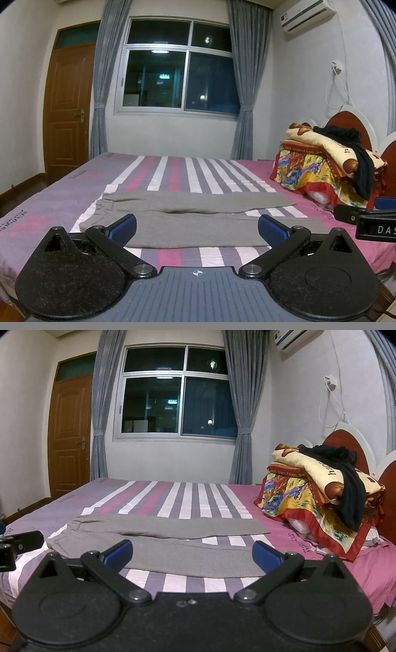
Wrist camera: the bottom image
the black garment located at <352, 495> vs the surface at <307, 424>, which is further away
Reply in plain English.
Comparing the surface at <307, 424> and the black garment located at <352, 495>, the more distant object is the surface at <307, 424>.

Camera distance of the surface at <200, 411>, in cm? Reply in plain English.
From the viewpoint of this photo, the surface at <200, 411> is 212.8 centimetres away.

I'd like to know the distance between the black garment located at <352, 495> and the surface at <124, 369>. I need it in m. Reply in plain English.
The actual distance between the black garment located at <352, 495> and the surface at <124, 369> is close to 2.674 metres.

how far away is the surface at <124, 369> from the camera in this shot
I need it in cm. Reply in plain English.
Looking through the camera, the surface at <124, 369> is about 185.3 centimetres away.

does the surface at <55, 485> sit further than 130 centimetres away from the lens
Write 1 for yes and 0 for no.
1

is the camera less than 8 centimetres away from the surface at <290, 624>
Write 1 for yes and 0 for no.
1

